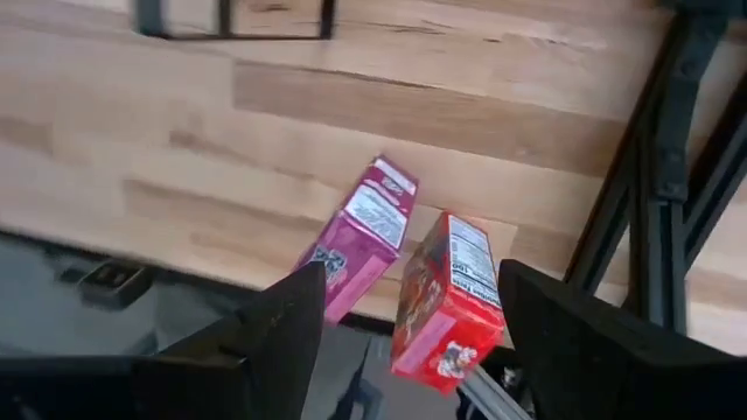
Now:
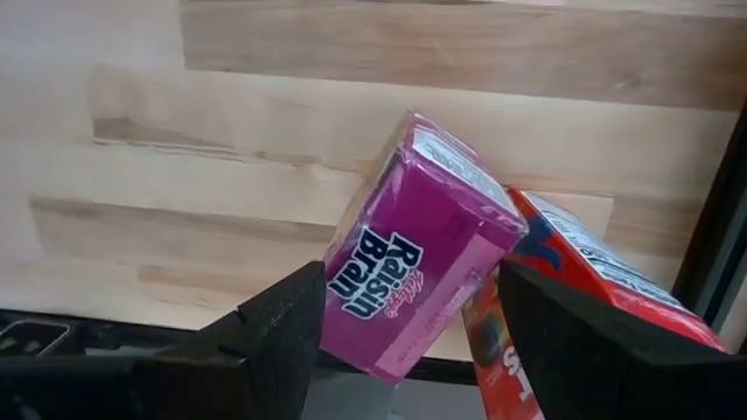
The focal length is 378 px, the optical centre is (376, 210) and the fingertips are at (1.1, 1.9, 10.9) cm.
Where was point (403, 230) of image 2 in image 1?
[337, 248]
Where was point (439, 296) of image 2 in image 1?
[354, 283]
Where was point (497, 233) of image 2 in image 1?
[384, 256]
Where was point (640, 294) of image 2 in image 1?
[470, 294]
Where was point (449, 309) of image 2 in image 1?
[359, 290]
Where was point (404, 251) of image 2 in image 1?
[337, 259]
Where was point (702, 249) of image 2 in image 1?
[573, 268]
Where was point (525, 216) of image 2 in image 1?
[441, 234]
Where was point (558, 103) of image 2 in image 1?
[481, 158]
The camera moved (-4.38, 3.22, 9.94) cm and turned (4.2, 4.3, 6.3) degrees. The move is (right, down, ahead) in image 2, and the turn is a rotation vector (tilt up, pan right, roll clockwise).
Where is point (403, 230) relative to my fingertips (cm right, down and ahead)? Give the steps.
In image 1: (337, 248)
Lens distortion: small
Corrected for the turn = (337, 248) rotated by (-4.2, -4.3, -6.3) degrees = (314, 282)
Parallax in x = 314 - 403 = -89 px
Pixels from centre = 314 - 376 = -62 px
Depth = (focal length * move right - pixels from centre * move ahead) / parallax = (378 * (-4.38) - (-62) * 9.94) / (-89) = (-1655.64 - (-616.28)) / (-89) = -1039.36 / (-89) = 11.7 cm
Right of the camera = (x - centre x) * depth / focal length = (403 - 376) * 11.7 / 378 = 0.8 cm
Down from the camera = (y - centre y) * depth / focal length = (230 - 210) * 11.7 / 378 = 0.6 cm
From the fingertips = (right, down, depth) - fingertips = (0.8, 0.6, 11.7) - (1.1, 1.9, 10.9) = (-0.3, -1.3, 0.8) cm
Would the fingertips close on that exact spot? maybe
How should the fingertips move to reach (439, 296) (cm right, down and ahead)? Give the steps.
In image 1: (354, 283)
Lens distortion: small
Corrected for the turn = (354, 283) rotated by (-4.2, -4.3, -6.3) degrees = (335, 316)
Parallax in x = 335 - 439 = -104 px
Pixels from centre = 335 - 376 = -41 px
Depth = (focal length * move right - pixels from centre * move ahead) / parallax = (378 * (-4.38) - (-41) * 9.94) / (-104) = (-1655.64 - (-407.54)) / (-104) = -1248.1 / (-104) = 12.0 cm
Right of the camera = (x - centre x) * depth / focal length = (439 - 376) * 12.0 / 378 = 2.0 cm
Down from the camera = (y - centre y) * depth / focal length = (296 - 210) * 12.0 / 378 = 2.7 cm
From the fingertips = (right, down, depth) - fingertips = (2.0, 2.7, 12.0) - (1.1, 1.9, 10.9) = (0.9, 0.8, 1.1) cm
Would the fingertips close on that exact spot? maybe
